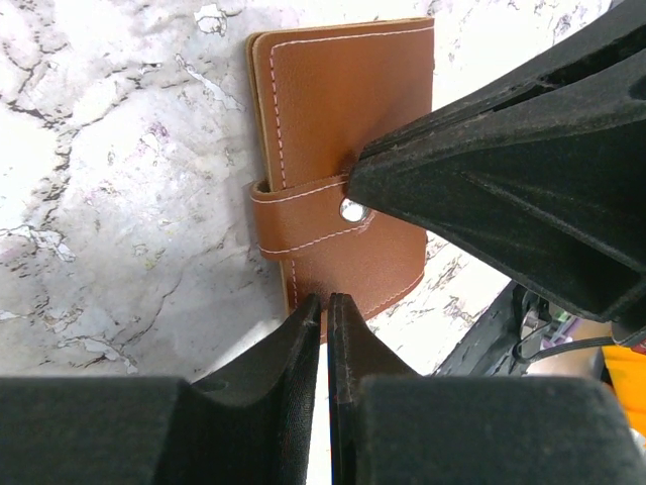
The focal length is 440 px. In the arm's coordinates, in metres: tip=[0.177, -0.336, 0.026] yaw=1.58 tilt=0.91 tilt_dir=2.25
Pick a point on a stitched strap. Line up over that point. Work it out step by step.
Stitched strap: at (303, 207)
Going straight down, the gripper lands at: (291, 286)
Gap right in the picture ≈ -0.008 m, ignoring height (the point only appears right of the landing spot because of the viewpoint)
Gap up in the picture ≈ 0.035 m
Picture right, in the arm's axes = (cos(yaw), sin(yaw)) = (cos(1.58), sin(1.58)) = (-0.009, 1.000)
Picture up, in the arm's axes = (-sin(yaw), cos(yaw)) = (-1.000, -0.009)
Move = gap right · picture right + gap up · picture up = -0.008 · (-0.009, 1.000) + 0.035 · (-1.000, -0.009) = (-0.035, -0.008) m
Target = tip + move = (0.177, -0.336) + (-0.035, -0.008) = (0.142, -0.344) m
Distance to move = √((-0.035)² + (-0.008)²) = 0.036 m
Lined up to begin with (within 0.02 m)? 0.036 ≥ 0.02, so no
